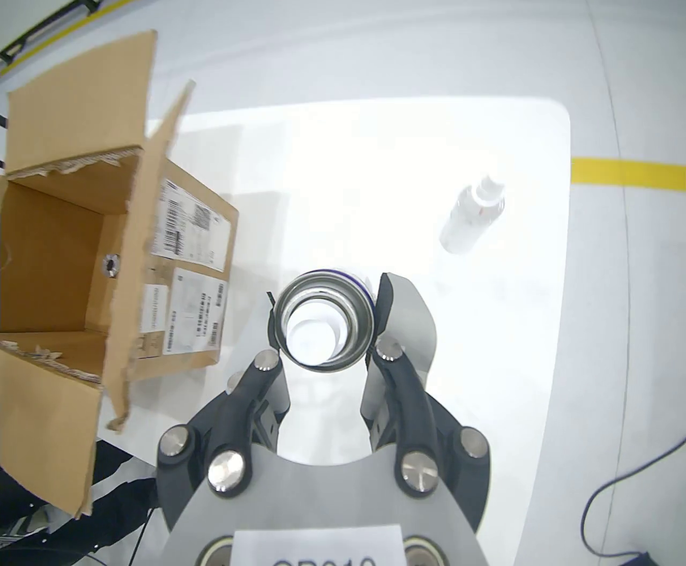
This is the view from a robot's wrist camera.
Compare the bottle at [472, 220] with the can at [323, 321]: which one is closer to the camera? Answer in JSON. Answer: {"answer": "can"}
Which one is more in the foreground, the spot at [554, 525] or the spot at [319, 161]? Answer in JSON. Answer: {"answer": "spot at [319, 161]"}
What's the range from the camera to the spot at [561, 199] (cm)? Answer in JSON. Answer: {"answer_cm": 28.6}
